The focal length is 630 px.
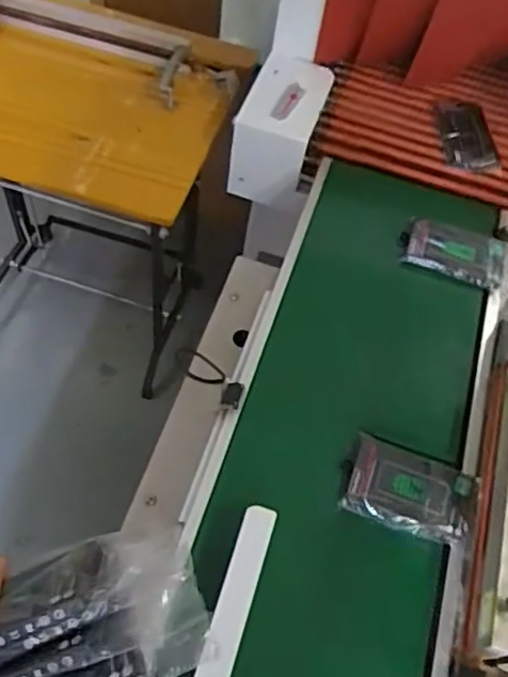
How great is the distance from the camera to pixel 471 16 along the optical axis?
0.957 meters

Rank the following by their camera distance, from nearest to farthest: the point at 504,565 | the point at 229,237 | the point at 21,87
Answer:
the point at 504,565
the point at 21,87
the point at 229,237

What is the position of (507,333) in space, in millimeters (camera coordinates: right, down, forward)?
(326, -7, 836)

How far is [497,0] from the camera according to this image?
92.3 cm

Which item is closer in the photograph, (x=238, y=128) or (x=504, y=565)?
(x=504, y=565)

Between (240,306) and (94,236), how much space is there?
853 mm

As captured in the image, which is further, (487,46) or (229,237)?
(229,237)

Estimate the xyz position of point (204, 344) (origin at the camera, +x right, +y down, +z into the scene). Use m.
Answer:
(-0.069, 0.007, 0.850)

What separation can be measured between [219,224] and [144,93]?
0.444m

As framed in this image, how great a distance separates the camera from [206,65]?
114.7 cm

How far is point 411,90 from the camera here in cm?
106.5

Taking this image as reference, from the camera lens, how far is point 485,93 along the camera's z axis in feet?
3.426

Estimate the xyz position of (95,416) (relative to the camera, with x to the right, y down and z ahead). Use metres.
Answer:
(-0.426, 0.208, 1.664)

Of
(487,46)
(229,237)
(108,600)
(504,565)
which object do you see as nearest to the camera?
(108,600)

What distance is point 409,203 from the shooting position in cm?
105.0

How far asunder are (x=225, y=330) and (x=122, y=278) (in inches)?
31.81

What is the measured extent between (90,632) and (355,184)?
2.680ft

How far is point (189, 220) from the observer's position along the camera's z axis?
152.5 centimetres

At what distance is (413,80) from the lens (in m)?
1.064

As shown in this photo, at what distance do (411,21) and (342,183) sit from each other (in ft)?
0.847

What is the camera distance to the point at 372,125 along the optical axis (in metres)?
1.062

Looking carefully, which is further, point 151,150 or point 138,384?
point 138,384

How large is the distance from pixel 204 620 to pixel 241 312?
0.528 m
